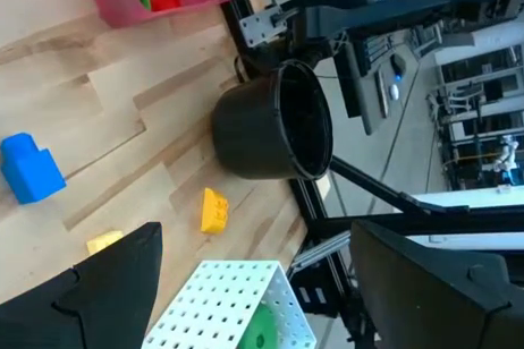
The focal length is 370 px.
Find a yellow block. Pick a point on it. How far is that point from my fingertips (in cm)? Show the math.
Where the fingertips would meet: at (260, 235), depth ≈ 11.0 cm
Yellow block: at (214, 214), depth ≈ 51.7 cm
Ahead = object depth - fingertip depth = 51.7 - 11.0 = 40.7 cm
Right of the fingertips ≈ -2.7 cm
Down from the fingertips ≈ 4.2 cm
Distance = √(ahead² + right² + down²) = √(40.7² + (-2.7)² + 4.2²) = 41.0 cm
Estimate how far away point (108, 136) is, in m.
0.41
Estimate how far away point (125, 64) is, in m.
0.45
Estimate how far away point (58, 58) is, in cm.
37.7
